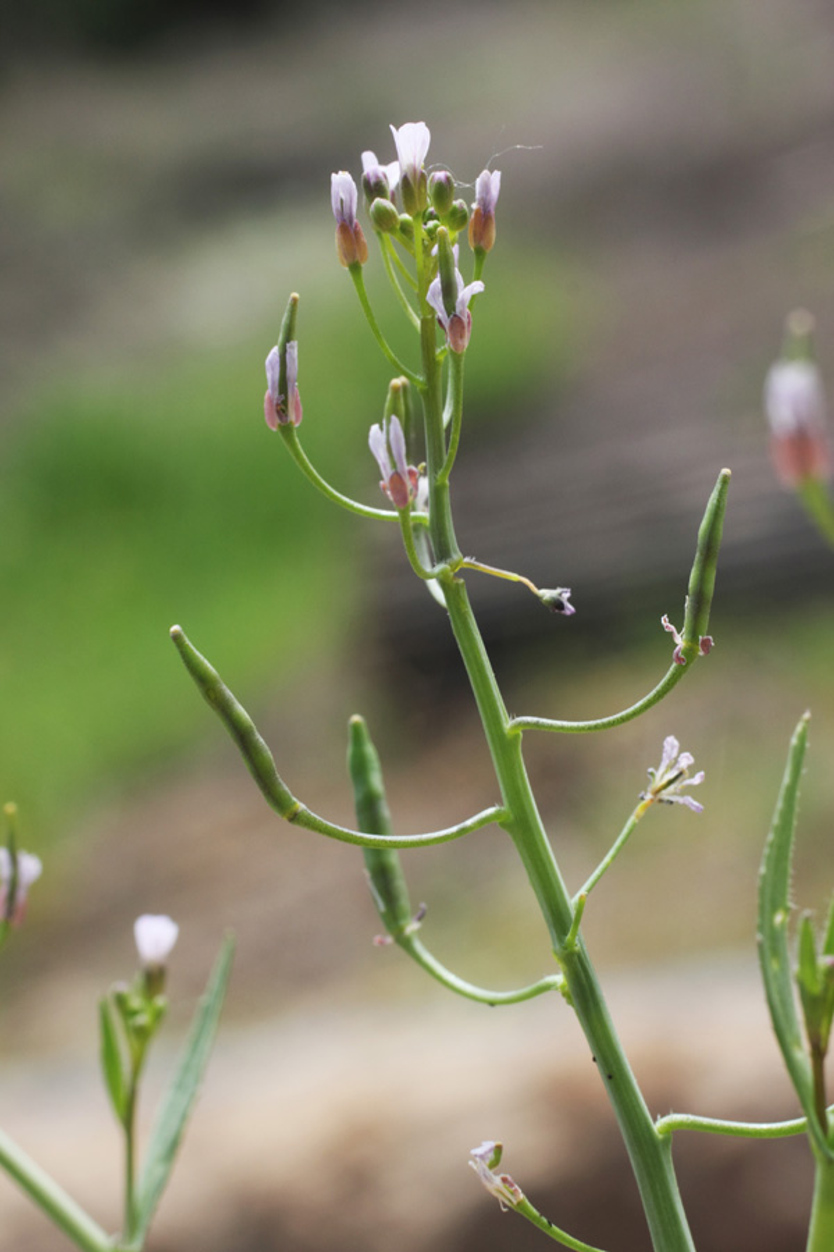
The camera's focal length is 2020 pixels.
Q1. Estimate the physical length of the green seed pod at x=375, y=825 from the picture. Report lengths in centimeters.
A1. 1.4

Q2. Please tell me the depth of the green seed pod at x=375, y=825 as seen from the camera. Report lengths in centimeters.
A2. 12.9

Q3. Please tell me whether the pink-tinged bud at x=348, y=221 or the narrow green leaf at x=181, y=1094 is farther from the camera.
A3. narrow green leaf

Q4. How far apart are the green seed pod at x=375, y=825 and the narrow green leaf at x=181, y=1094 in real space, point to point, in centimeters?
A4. 3.4

